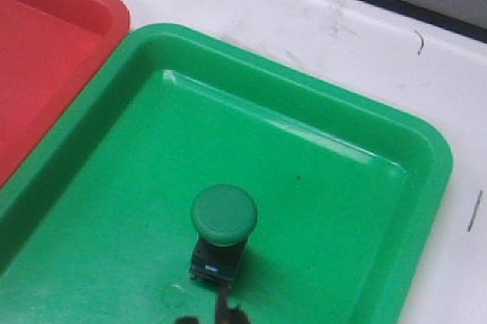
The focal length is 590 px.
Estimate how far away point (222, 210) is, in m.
0.334
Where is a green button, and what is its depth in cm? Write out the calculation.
Location: (222, 209)
Opposite edges: (191, 215), (256, 215)
Size in pixels = 256 - 191 = 65 px
Real size ~ 3.7 cm
Distance = focal length * real size / size in pixels = 590 * 3.7 / 65 = 33.6 cm
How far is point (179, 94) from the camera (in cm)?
47.2
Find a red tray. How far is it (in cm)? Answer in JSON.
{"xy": [5, 36], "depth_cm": 49.4}
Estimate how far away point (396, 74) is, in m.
0.494
